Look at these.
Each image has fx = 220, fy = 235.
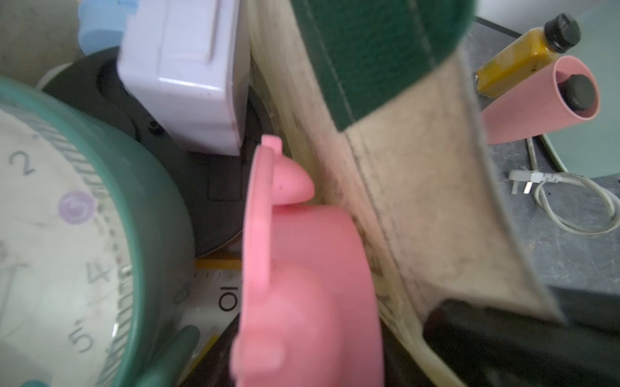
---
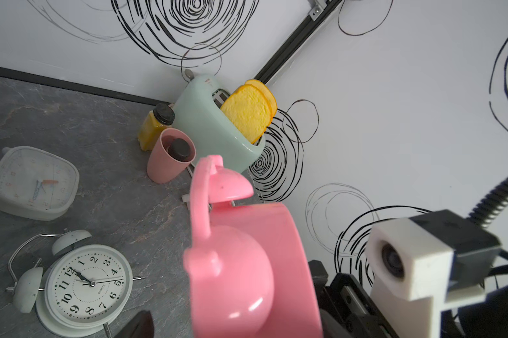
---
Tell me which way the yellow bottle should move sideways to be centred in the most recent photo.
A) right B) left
A) right
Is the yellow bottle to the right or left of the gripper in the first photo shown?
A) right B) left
A) right
